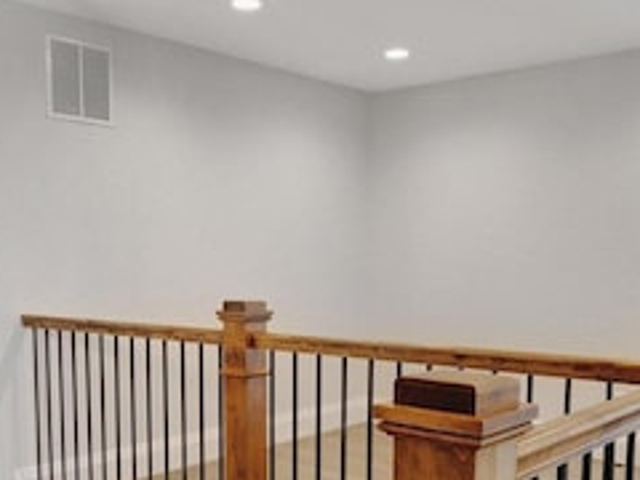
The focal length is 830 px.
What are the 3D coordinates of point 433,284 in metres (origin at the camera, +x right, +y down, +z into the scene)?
(0.76, 0.33, 5.77)

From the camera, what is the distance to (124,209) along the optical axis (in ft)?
15.0

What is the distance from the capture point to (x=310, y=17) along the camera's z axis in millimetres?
4429

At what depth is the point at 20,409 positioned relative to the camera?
4.06 m

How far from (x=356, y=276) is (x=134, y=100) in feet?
7.00

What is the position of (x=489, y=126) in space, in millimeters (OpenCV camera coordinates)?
(1064, -682, 5567)

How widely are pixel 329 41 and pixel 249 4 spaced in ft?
2.51

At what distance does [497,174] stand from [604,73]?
83 centimetres

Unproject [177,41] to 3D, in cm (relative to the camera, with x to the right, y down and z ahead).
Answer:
(-81, -107, 487)

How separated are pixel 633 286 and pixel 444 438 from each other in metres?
4.26

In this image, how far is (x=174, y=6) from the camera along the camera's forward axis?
425cm

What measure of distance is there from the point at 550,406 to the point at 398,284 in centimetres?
138

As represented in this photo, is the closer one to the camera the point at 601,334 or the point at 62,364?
the point at 62,364

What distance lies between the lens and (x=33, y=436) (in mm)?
4114

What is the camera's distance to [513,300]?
17.7 feet

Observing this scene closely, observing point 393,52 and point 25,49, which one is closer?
point 25,49

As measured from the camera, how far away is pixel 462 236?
564 centimetres

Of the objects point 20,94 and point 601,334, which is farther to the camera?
point 601,334

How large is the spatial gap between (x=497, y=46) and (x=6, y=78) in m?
2.65

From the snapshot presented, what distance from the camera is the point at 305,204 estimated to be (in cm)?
569

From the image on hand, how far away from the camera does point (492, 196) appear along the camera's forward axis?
218 inches
